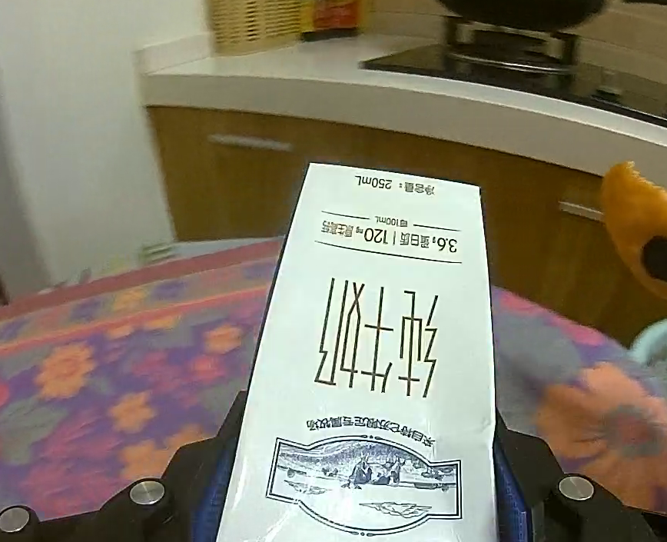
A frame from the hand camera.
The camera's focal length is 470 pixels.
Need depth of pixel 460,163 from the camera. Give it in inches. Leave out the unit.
19.8
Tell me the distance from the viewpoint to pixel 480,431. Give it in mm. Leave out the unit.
92
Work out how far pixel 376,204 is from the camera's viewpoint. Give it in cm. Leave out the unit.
13.2
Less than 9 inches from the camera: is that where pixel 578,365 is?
no
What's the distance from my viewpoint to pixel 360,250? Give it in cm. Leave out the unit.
12.3
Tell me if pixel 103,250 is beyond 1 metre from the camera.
no
